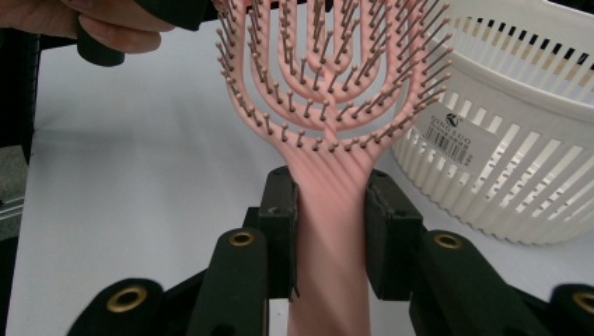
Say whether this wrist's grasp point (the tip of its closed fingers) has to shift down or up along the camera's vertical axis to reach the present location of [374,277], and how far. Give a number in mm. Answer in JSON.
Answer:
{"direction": "down", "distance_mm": 22}

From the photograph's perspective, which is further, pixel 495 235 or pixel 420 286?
pixel 495 235

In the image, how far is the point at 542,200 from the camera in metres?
0.15

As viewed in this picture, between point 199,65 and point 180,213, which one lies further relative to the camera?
point 199,65

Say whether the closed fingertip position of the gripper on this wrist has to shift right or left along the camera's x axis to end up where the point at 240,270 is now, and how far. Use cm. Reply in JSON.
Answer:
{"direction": "left", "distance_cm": 2.0}

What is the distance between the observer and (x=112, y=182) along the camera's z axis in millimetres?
229

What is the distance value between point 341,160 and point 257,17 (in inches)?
1.82

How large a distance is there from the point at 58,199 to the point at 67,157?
0.05 meters

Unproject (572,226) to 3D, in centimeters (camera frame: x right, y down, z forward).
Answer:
(15.2, 3.2, 16.7)

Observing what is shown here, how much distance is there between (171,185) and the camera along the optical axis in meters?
0.23

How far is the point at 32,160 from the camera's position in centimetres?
24.8

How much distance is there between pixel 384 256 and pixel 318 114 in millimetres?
39

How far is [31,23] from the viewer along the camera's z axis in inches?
6.63

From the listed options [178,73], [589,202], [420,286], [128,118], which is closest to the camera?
[420,286]

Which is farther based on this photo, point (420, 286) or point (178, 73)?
point (178, 73)

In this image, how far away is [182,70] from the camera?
0.34 meters

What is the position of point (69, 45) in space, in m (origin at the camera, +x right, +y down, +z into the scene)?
(-0.293, -0.158, 0.390)

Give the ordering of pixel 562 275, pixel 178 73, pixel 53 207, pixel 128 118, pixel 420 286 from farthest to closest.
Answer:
pixel 178 73 > pixel 128 118 > pixel 53 207 > pixel 562 275 > pixel 420 286

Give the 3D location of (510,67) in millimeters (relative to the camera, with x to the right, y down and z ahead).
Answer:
(161, -75, 227)

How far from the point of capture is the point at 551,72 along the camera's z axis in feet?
0.68

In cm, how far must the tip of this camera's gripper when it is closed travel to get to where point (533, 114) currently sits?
9.9

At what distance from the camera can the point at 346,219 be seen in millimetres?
83

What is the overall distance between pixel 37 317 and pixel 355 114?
200mm

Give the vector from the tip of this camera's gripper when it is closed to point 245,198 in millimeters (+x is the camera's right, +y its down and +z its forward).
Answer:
(-45, 15, 104)

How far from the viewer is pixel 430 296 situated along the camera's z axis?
0.212ft

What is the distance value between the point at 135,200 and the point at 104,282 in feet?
0.20

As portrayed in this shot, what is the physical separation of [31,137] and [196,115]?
0.15 metres
